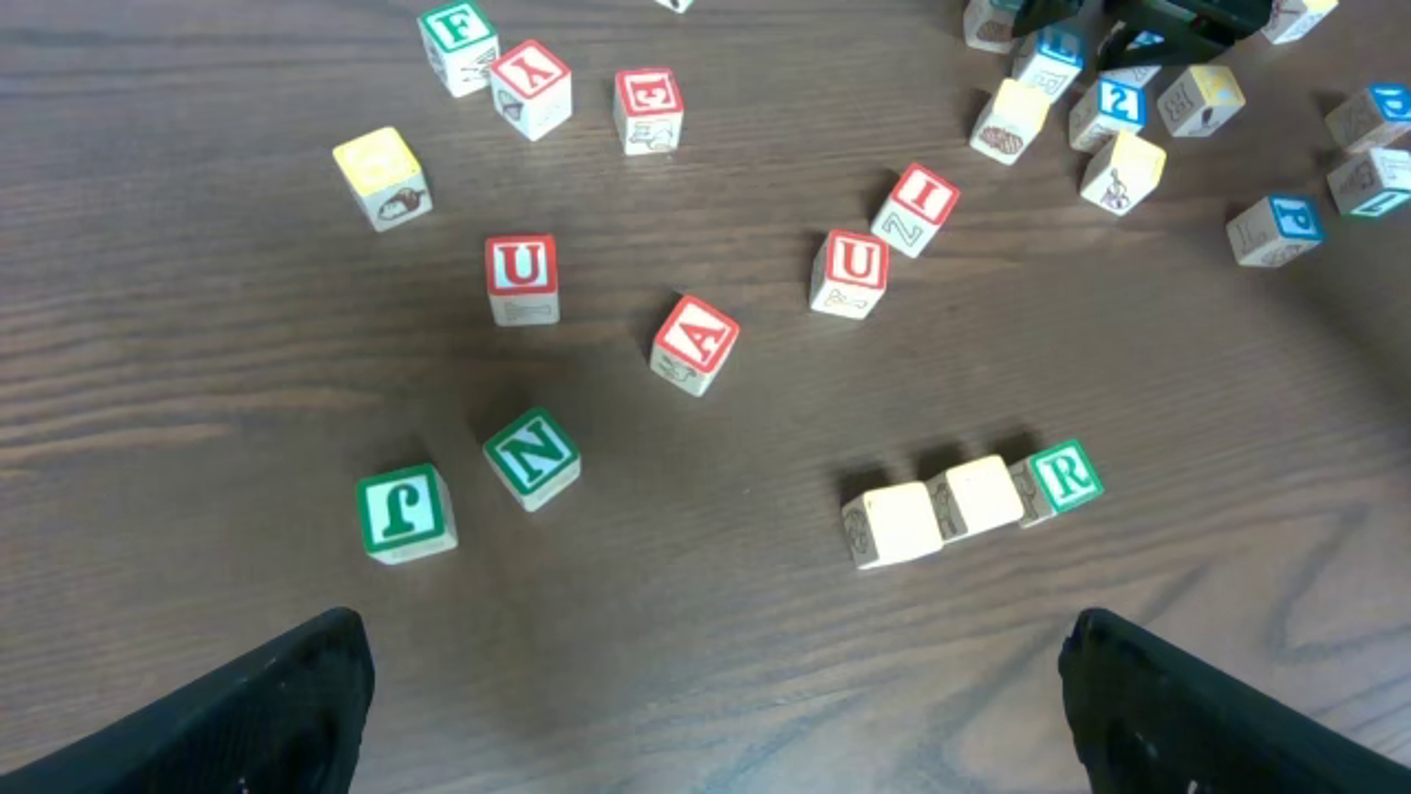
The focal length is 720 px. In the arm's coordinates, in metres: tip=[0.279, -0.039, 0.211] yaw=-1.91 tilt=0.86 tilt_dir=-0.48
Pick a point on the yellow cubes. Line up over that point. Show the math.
Yellow cubes: at (887, 526)
Spot straight below the gripper: (620, 680)
Offset right in the image ≈ 0.106 m
Offset up in the image ≈ 0.062 m
Image right, in the arm's axes = (cos(yaw), sin(yaw)) = (cos(-1.91), sin(-1.91)) = (-0.333, -0.943)
Image up, in the arm's axes = (-sin(yaw), cos(yaw)) = (0.943, -0.333)
Move = offset right * image right + offset up * image up = 0.106 * (-0.333, -0.943) + 0.062 * (0.943, -0.333) = (0.023, -0.121) m
New position = tip + move = (0.279, -0.039) + (0.023, -0.121) = (0.302, -0.160) m
Length of the move = sqrt(0.023^2 + (-0.121)^2) = 0.123 m
Lined up before moving (within 0.02 m)? 0.123 >= 0.02, so no
